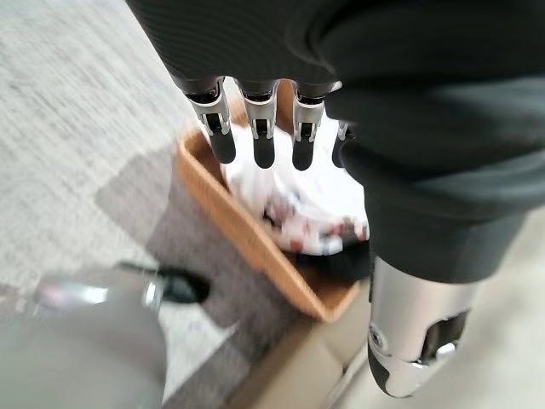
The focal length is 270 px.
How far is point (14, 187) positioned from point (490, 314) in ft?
2.71

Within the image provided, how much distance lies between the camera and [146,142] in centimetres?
56.9

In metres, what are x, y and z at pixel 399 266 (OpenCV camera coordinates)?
(0.032, 0.012, 0.069)

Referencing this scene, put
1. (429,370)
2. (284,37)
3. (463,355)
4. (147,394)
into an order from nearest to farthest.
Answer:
(284,37)
(429,370)
(147,394)
(463,355)

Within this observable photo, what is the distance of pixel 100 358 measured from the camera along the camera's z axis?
17.1 centimetres

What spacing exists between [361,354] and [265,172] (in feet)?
1.09

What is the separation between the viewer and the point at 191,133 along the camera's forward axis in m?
0.39

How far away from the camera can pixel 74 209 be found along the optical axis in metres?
0.51

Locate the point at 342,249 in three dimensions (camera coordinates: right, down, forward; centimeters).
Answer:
(10.6, 4.9, 43.6)

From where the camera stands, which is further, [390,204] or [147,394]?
[147,394]

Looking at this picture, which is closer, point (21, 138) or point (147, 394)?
point (147, 394)

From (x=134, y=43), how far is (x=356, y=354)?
0.77 metres

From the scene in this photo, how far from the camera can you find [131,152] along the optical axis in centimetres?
55.6

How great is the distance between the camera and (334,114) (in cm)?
6.0

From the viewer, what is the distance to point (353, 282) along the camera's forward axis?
18.32 inches

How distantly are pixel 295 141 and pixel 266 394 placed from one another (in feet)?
1.25

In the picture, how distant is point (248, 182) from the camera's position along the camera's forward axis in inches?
18.15
